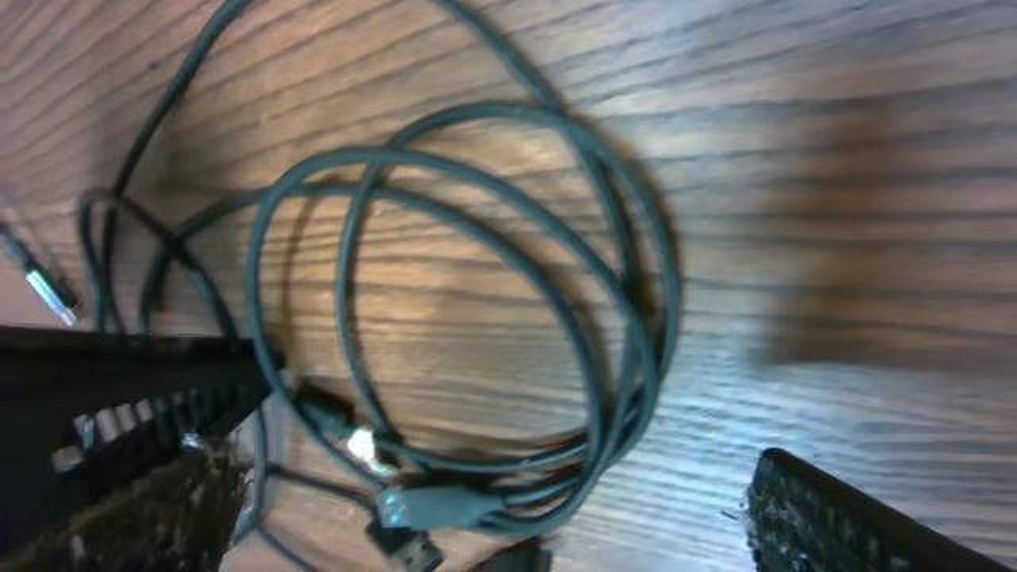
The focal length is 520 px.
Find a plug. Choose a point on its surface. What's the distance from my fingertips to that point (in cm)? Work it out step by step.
Where the fingertips would meet: pixel (502, 473), depth ≈ 9.5 cm
Plug: pixel (415, 507), depth ≈ 16.2 cm
Ahead = object depth − fingertip depth = 16.2 − 9.5 = 6.7 cm
Right of the fingertips ≈ -2.8 cm
Down from the fingertips ≈ 3.6 cm
Distance = √(ahead² + right² + down²) = √(6.7² + (-2.8)² + 3.6²) = 8.1 cm
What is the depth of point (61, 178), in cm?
21.2
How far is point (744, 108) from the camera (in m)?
0.099
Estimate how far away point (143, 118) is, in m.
0.177
